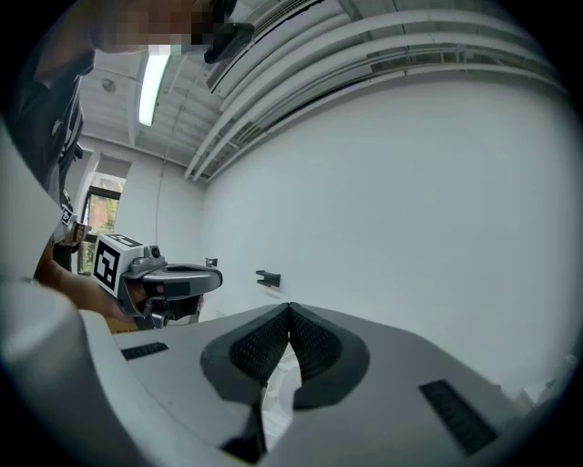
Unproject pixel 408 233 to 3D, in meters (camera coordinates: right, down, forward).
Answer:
(0.520, -0.004, 0.499)

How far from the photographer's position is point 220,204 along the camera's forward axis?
67.21 inches

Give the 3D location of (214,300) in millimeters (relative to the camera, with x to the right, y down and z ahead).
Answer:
(-954, 824, 1503)

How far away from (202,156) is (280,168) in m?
1.517

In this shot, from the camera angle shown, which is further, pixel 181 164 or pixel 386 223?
pixel 181 164

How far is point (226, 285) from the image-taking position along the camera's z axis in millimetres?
1344

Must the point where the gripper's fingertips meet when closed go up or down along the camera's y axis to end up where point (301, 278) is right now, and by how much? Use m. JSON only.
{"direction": "down", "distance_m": 0.213}

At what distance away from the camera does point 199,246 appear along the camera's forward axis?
2.085m

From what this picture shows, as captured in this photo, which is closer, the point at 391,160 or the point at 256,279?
the point at 391,160

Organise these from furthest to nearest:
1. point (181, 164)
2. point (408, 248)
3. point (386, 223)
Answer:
1. point (181, 164)
2. point (386, 223)
3. point (408, 248)

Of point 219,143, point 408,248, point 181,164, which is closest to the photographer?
point 408,248

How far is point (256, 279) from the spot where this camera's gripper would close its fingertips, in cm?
103.3

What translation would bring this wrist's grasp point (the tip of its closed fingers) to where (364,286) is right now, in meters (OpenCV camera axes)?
(0.360, 0.194, 0.479)

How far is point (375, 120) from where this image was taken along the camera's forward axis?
2.069ft

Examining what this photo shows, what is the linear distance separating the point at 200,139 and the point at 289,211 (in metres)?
1.886

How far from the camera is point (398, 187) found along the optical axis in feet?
1.786

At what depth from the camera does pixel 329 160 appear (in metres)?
0.810

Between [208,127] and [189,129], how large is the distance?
0.297m

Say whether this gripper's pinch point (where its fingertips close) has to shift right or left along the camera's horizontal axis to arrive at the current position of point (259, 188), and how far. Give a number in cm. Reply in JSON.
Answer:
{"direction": "left", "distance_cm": 28.3}

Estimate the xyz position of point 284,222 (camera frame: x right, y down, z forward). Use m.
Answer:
(-0.042, -0.089, 0.962)

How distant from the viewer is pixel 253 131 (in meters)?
1.279

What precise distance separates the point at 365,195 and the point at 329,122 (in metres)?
0.677

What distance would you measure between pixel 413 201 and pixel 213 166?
2767mm

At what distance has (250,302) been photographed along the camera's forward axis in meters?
1.066

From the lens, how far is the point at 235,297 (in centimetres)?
121.5

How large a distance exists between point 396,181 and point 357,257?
429 millimetres

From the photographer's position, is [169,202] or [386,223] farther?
[169,202]
